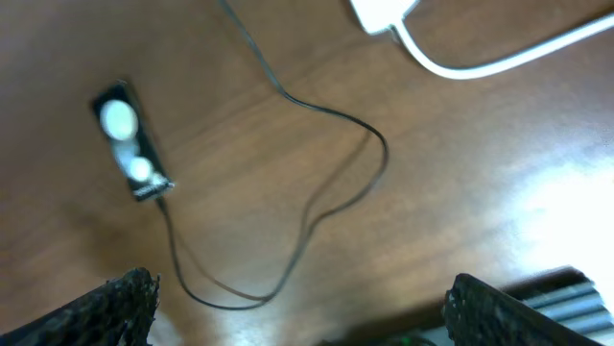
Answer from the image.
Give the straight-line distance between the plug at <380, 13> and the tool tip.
Looks like 0.310 meters.

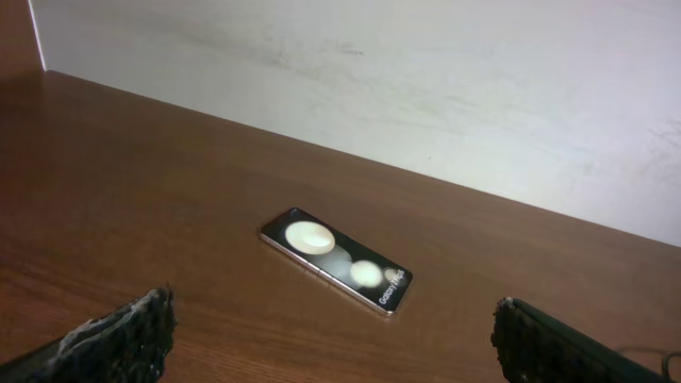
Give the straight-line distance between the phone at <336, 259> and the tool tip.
Looks like 0.276 meters.

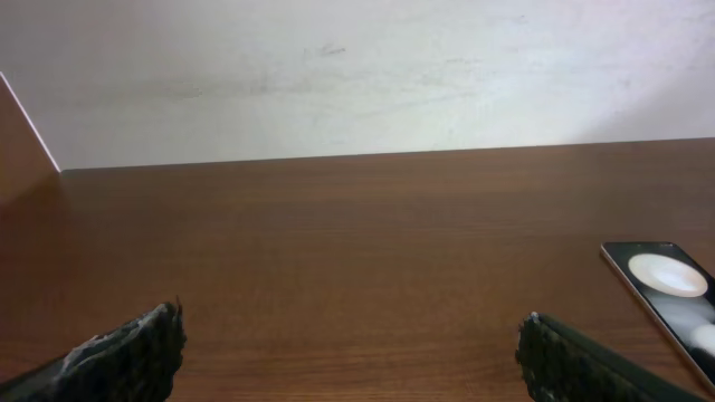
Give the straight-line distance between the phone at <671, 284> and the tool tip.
Looks like 0.361 meters.

